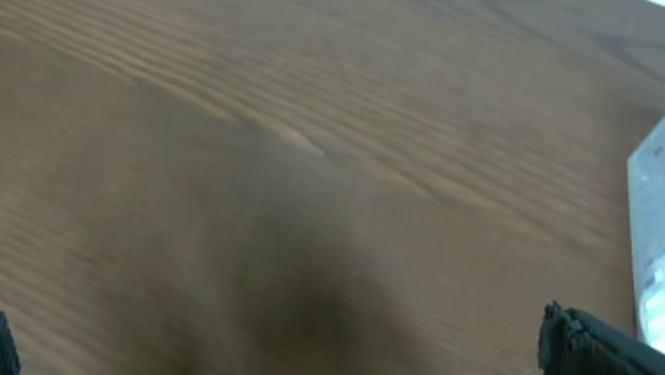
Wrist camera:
how far between pixel (436, 291) and pixel (373, 165)
Answer in centimeters.

Roughly 9.0 cm

If I'm looking through this camera, how far away is pixel (357, 344) in centimeters?

Roughly 30.6 cm

How far away from the viewer does pixel (592, 32) sit in centimeters?

Roughly 53.3 cm

What is the depth value of pixel (632, 83) in centimeters?

Roughly 50.2 cm

quick check: pixel (436, 291) or pixel (557, 335) closer to cam?

Pixel (557, 335)

How far does the camera sit from pixel (373, 165) in centimeters?

Roughly 37.9 cm

how far away is pixel (30, 191) from the camera in this shot
Answer in centimeters.

Roughly 30.5 cm

